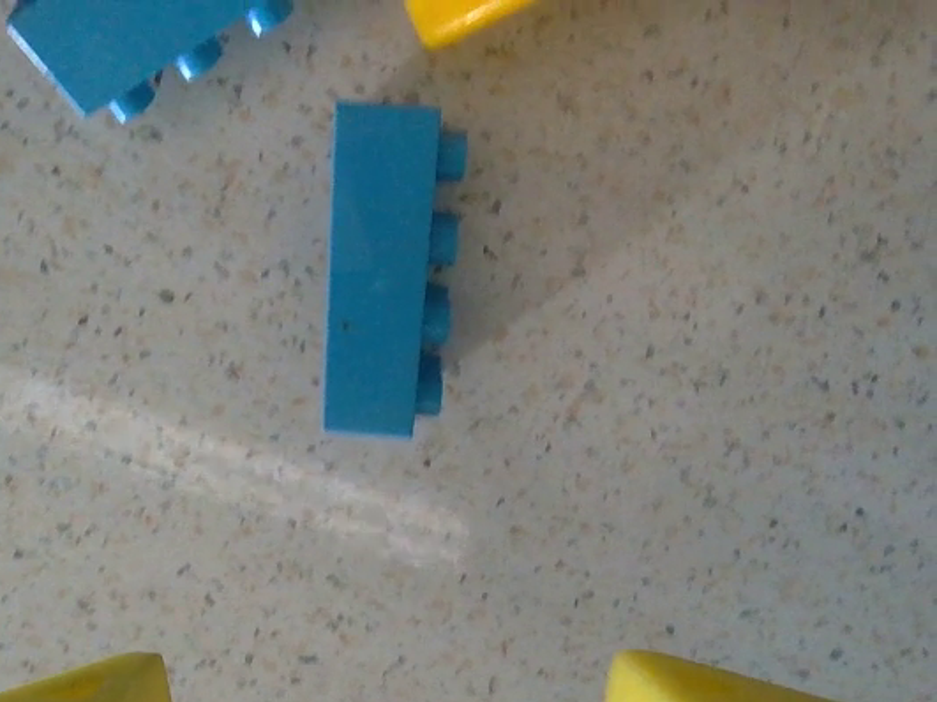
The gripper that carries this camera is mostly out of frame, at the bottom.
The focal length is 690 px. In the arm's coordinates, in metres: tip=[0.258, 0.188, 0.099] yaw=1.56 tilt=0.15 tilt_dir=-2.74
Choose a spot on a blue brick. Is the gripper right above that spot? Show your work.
Blue brick: pixel (385, 265)
Going straight down, the gripper lands at: (403, 452)
Error right in the image ≈ -0.003 m
Error up in the image ≈ 0.050 m
Image right, in the arm's axes = (cos(yaw), sin(yaw)) = (cos(1.56), sin(1.56)) = (0.011, 1.000)
Image up, in the arm's axes = (-sin(yaw), cos(yaw)) = (-1.000, 0.011)
Move = error right * image right + error up * image up = -0.003 * (0.011, 1.000) + 0.050 * (-1.000, 0.011) = (-0.050, -0.002) m
Goal = tip + move = (0.258, 0.188) + (-0.050, -0.002) = (0.208, 0.186) m
Distance to move = sqrt((-0.050)^2 + (-0.002)^2) = 0.050 m
Lined up (within 0.02 m)? 0.050 >= 0.02, so no
